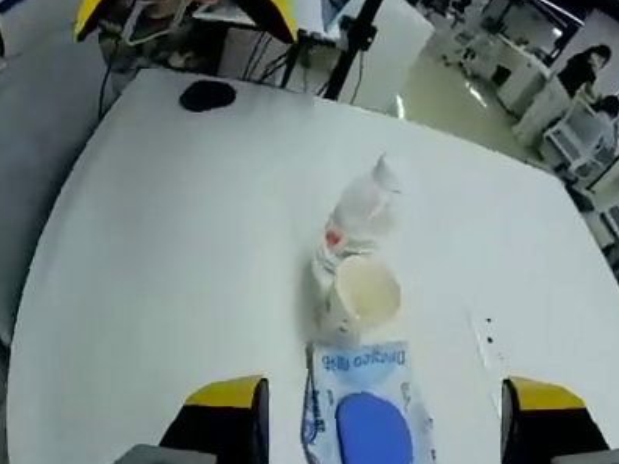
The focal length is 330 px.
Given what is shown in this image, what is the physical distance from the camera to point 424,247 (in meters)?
0.47

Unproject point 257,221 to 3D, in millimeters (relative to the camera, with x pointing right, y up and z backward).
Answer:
(-67, 14, -415)

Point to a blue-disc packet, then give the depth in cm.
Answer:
(374,444), 26.5 cm

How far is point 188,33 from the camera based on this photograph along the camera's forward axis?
164.2 centimetres

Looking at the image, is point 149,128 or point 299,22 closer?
point 149,128

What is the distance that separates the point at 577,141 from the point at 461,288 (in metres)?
2.78

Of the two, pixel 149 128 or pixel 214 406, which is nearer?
pixel 214 406

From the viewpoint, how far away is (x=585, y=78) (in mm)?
2099

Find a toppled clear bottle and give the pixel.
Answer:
(361, 216)

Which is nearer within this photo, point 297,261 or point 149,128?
point 297,261

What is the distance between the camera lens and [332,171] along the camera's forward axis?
51.4 centimetres

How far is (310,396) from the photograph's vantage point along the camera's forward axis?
29.2 centimetres

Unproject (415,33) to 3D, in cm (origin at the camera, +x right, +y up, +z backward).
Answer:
(58.2, 121.9, -167.3)

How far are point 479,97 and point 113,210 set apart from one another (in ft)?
13.47

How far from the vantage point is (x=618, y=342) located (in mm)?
448

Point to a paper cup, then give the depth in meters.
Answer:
(366, 291), 0.297 meters

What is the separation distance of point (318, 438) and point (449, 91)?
3.67 m

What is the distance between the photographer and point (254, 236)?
398 mm

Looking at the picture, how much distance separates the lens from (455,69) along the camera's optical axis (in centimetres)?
384.2

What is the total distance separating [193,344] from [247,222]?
167mm
